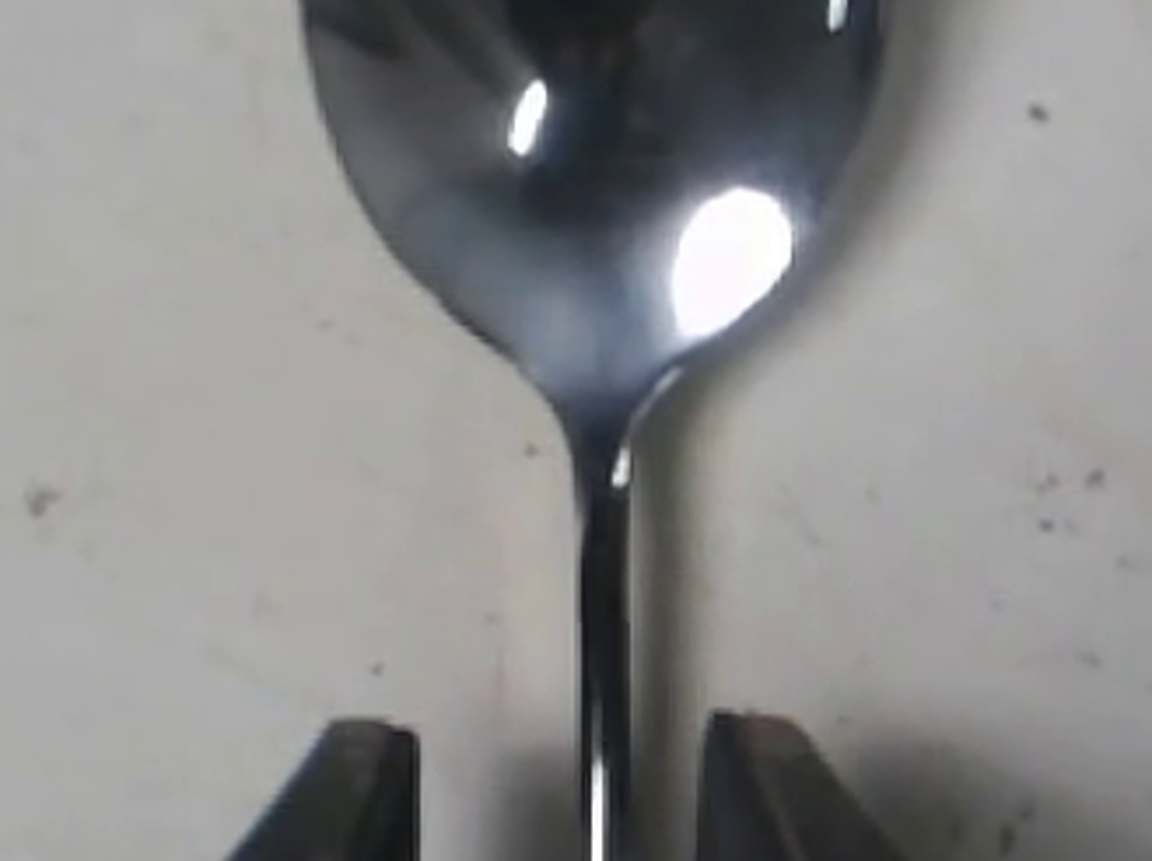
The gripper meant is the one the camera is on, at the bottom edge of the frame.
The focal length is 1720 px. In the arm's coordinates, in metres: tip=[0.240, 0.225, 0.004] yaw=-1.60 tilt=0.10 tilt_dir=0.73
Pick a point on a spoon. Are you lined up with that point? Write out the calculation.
Spoon: at (593, 19)
Where the gripper would land: (570, 762)
Offset right in the image ≈ 0.000 m
Offset up in the image ≈ 0.055 m
Image right, in the arm's axes = (cos(yaw), sin(yaw)) = (cos(-1.60), sin(-1.60)) = (-0.029, -1.000)
Image up, in the arm's axes = (-sin(yaw), cos(yaw)) = (1.000, -0.029)
Move = offset right · image right + offset up · image up = 0.000 · (-0.029, -1.000) + 0.055 · (1.000, -0.029) = (0.055, -0.002) m
New position = tip + move = (0.240, 0.225) + (0.055, -0.002) = (0.295, 0.223) m
Distance to move = √(0.055² + (-0.002)²) = 0.055 m
Lined up (within 0.02 m)? 0.055 ≥ 0.02, so no
